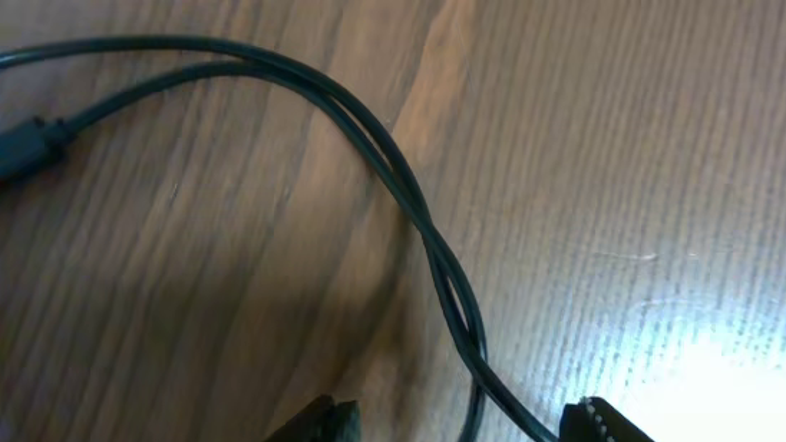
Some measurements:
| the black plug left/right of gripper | left |
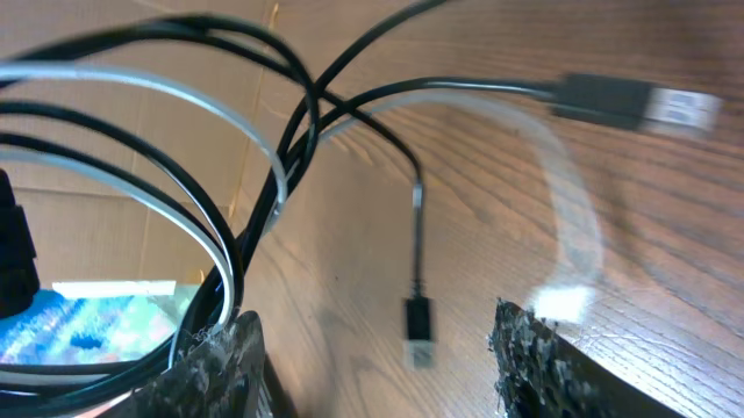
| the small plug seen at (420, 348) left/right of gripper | right |
